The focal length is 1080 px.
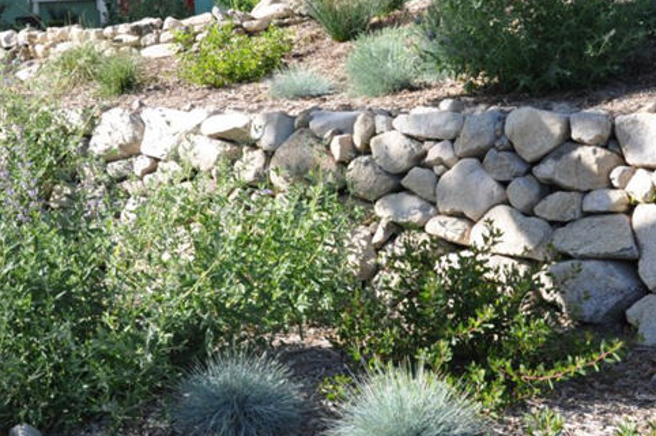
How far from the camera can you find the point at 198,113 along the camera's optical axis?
6064mm

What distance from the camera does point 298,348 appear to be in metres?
4.64

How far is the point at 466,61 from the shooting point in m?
5.51

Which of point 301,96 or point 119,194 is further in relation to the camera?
point 301,96

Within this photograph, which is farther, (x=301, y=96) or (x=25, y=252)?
(x=301, y=96)

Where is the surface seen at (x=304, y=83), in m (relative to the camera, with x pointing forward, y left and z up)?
(6.40, 0.14, 0.80)

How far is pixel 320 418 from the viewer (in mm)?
3886

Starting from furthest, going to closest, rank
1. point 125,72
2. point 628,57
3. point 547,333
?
point 125,72 > point 628,57 > point 547,333

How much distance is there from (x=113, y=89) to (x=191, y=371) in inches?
145

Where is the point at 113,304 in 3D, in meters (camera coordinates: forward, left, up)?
(4.09, 0.78, -0.31)

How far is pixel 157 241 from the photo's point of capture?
4.34m

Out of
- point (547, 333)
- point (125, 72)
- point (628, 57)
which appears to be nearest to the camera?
point (547, 333)

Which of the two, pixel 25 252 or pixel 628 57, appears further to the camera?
pixel 628 57

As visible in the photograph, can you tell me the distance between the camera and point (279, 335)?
15.7 ft

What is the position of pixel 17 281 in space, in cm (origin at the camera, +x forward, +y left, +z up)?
(402, 111, -22)

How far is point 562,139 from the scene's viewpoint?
189 inches

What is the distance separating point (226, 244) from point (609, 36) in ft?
7.47

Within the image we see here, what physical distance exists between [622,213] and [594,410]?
1158 mm

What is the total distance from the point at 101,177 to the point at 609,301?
2.60m

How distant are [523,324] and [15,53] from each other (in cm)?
608

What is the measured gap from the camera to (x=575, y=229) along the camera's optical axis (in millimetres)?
4759

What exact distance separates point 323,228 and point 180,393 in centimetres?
89

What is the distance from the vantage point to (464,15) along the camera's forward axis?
5.50m
